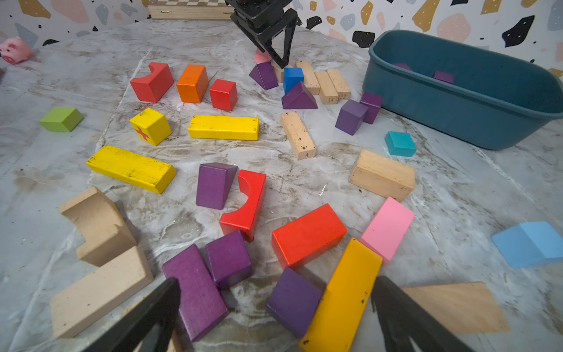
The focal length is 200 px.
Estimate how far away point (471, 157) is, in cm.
27.1
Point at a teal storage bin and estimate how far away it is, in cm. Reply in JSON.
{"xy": [485, 108], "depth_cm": 24.4}
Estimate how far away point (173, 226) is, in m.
0.194
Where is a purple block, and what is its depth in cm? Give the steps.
Position in the image: (204, 311)
Endpoints: (175, 256), (211, 328)
Span in the image = √((211 - 175)² + (328 - 256)²) = 80 px
Real span ≈ 5.8 cm
Depth = focal length × real span / span in the image = 200 × 5.8 / 80 = 14.5 cm
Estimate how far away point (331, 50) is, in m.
0.456
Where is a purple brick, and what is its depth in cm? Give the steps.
Position in the image: (215, 177)
Endpoints: (198, 182), (230, 188)
Span in the image = √((230 - 198)² + (188 - 182)²) = 33 px
Real span ≈ 3.3 cm
Depth = focal length × real span / span in the image = 200 × 3.3 / 33 = 20.0 cm
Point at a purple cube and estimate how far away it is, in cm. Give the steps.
Position in the image: (352, 114)
Endpoints: (340, 111), (361, 122)
Span in the image = √((361 - 340)² + (122 - 111)²) = 24 px
Real span ≈ 3.2 cm
Depth = focal length × real span / span in the image = 200 × 3.2 / 24 = 26.7 cm
